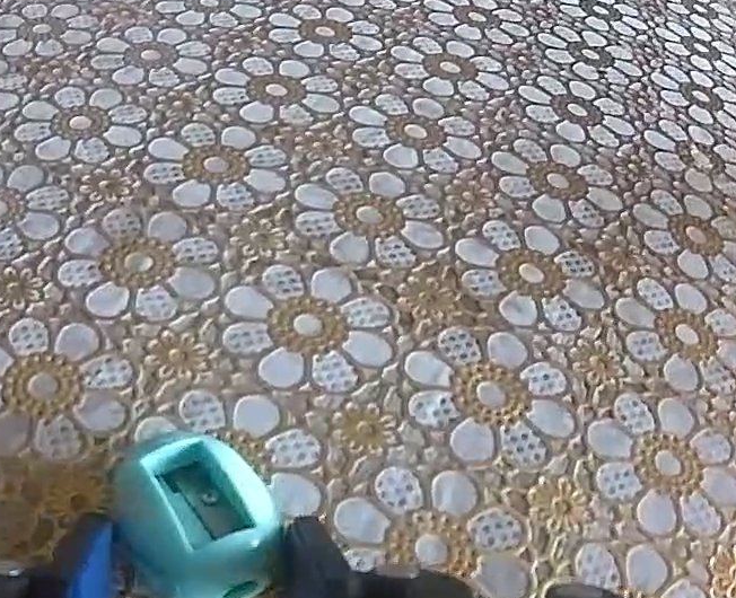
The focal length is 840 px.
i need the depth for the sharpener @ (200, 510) It's 14.7 cm away.
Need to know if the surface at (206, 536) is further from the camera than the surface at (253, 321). Nope.
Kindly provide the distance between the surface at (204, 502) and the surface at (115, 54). Around 19.6 cm, point to point.
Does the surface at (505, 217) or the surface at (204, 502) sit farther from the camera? I'd go with the surface at (505, 217).
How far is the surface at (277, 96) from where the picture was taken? The depth is 27.8 cm.
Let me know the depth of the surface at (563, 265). 24.1 cm.
